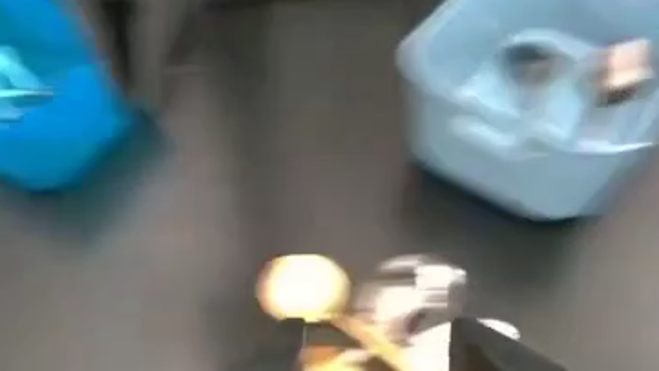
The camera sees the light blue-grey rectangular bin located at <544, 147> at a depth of 311 mm.
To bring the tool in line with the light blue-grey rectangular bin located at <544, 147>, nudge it right.
